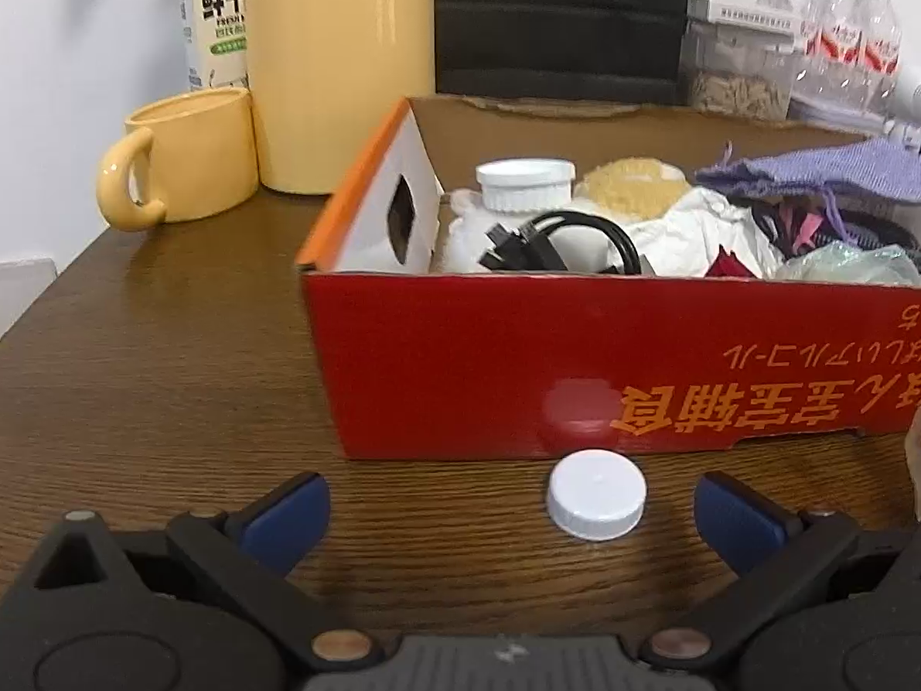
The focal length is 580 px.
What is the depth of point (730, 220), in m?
0.221
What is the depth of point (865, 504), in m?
0.167
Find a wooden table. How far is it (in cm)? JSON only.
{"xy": [153, 374], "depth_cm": 21.8}
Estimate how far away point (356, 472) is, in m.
0.180
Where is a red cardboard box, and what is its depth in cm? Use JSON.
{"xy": [486, 359], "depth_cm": 15.7}
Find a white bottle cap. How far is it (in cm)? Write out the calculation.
Position in the image: (597, 504)
Endpoints: (548, 487), (645, 503)
Apparent size = sqrt((645 - 548)^2 + (503 - 487)^2) = 98 px
Actual size: about 2.9 cm
Depth = focal length * actual size / apparent size = 580 * 2.9 / 98 = 17.2 cm
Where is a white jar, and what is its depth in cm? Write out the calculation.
Position in the image: (525, 185)
Endpoints: (479, 186), (571, 186)
Apparent size = 571 - 479 = 92 px
Actual size: about 3.8 cm
Depth = focal length * actual size / apparent size = 580 * 3.8 / 92 = 24.0 cm
